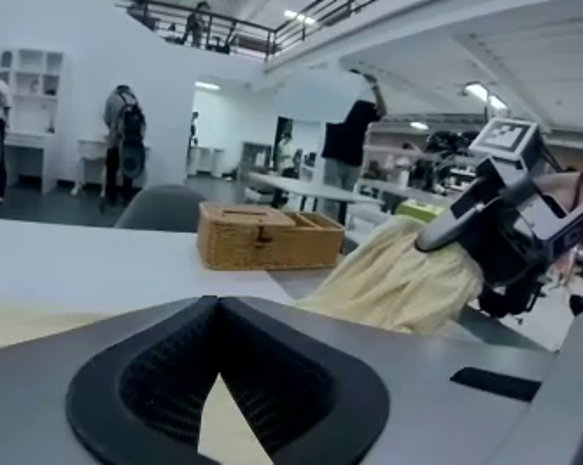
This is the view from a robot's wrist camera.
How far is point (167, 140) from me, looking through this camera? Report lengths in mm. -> 3398
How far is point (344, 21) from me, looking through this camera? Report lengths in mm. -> 2931
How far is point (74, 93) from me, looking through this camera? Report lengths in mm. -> 2394
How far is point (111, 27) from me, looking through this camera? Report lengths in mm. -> 2322
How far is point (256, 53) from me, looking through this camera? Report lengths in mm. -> 5228
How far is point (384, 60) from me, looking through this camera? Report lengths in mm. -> 3203
